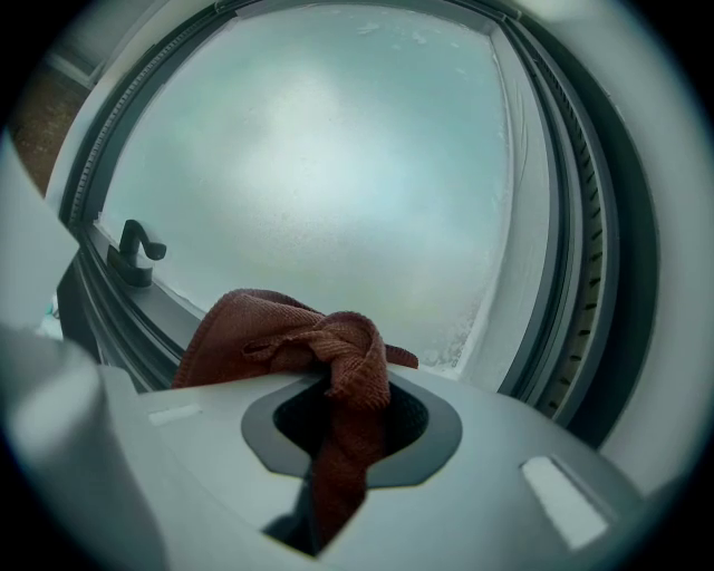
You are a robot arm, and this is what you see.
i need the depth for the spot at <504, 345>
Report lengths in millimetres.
95 mm
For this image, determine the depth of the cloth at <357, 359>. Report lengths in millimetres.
72 mm
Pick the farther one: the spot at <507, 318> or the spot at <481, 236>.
the spot at <481, 236>
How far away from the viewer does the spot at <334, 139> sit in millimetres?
121 mm
